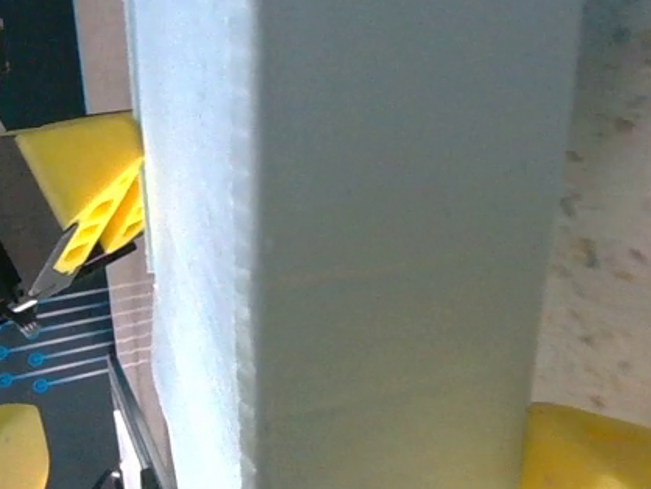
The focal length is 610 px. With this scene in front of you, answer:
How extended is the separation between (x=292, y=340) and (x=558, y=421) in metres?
0.040

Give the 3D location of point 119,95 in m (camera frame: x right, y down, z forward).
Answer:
(-0.152, -0.109, 0.431)

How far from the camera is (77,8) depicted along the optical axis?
54.0cm

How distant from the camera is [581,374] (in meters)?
0.108

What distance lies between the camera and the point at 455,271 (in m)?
0.076

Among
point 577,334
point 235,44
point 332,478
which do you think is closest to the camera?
point 235,44

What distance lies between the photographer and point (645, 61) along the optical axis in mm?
88

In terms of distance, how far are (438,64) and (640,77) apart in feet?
0.133

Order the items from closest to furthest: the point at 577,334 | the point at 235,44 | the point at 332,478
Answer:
the point at 235,44, the point at 332,478, the point at 577,334

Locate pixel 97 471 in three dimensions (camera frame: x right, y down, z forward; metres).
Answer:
(-0.303, 0.301, 0.798)

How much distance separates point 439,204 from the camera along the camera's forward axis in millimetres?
72

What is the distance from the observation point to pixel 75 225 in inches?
7.57

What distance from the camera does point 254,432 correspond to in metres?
0.075

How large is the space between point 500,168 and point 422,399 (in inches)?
1.22

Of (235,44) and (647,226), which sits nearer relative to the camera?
(235,44)

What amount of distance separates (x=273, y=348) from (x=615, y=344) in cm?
6.0

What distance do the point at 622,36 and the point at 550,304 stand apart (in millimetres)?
46

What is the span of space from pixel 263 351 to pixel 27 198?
0.501 feet

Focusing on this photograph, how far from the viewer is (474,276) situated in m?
0.077

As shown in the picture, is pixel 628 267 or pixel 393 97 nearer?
pixel 393 97

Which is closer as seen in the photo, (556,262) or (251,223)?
(251,223)

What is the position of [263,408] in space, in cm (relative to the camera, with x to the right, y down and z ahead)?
(-0.7, 2.0, 7.4)

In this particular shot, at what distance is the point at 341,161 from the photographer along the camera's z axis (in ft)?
0.216
